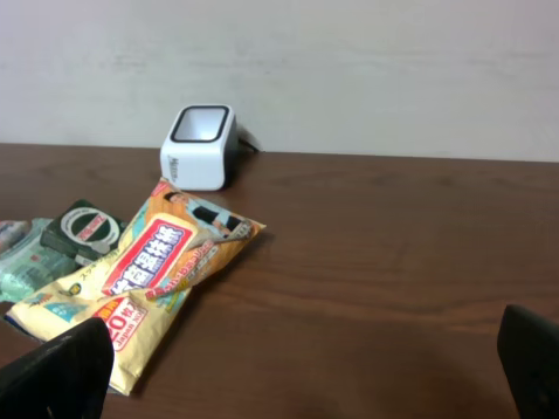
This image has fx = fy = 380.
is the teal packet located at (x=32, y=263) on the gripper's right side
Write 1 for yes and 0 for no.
0
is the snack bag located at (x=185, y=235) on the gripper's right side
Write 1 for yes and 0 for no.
0
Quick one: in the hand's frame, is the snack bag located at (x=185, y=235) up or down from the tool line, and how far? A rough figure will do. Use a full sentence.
In the gripper's frame, the vertical correction needed to align with the snack bag located at (x=185, y=235) is 9 centimetres down.
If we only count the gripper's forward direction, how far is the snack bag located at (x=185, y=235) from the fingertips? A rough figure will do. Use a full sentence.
Counting only the direction the gripper points, the snack bag located at (x=185, y=235) is ahead of the jaw tips by 23 centimetres.
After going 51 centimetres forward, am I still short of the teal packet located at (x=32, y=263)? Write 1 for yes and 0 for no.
0
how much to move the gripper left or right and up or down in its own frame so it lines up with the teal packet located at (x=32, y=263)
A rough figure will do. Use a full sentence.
The in-plane displacement from the gripper axis to the teal packet located at (x=32, y=263) amounts to 24 centimetres left and 12 centimetres down.
